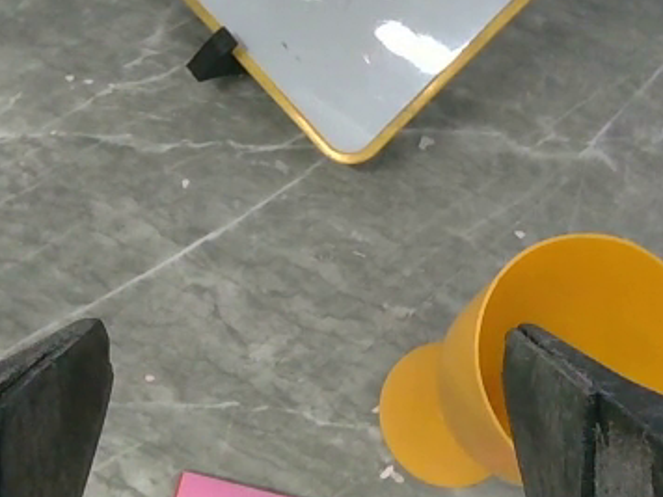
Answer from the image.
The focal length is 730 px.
400 mm — is the orange cup seen at (604,295) closer than that to the camera?
Yes.
In this picture, how far from the camera is the point at (121,375)?
~369 mm.
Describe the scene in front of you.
I'm looking at a grey, marble-patterned surface with my two dark gripper fingers at the lower edges of the view. A yellow-orange goblet-like cup is at the right, and a shiny, pale flat object with a gold-coloured rim is at the top. The corner of something pink shows at the bottom, and small pale specks are scattered over the surface.
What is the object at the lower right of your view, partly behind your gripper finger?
It is a yellow-orange cup with a round base, shaped like a goblet.
What's the z-distance of the point at (351,75) from the camera?
~387 mm.
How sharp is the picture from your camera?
Slightly soft and grainy, but clear enough.
What's the depth to the point at (473,49)?
~367 mm.
